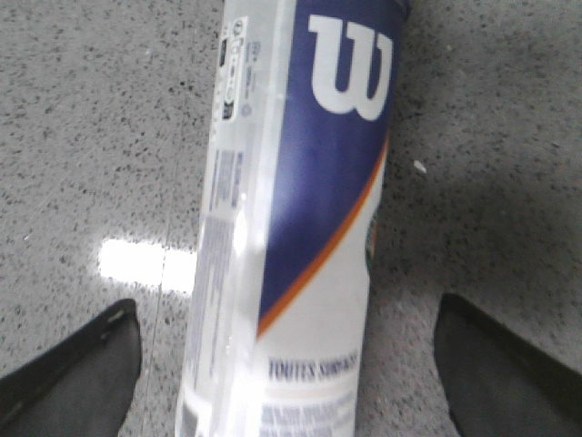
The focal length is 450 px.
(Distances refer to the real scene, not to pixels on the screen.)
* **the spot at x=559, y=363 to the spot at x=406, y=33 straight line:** 17.7cm
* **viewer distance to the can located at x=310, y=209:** 15.7cm
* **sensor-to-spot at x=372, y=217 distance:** 17.2cm
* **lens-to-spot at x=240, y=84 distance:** 15.8cm
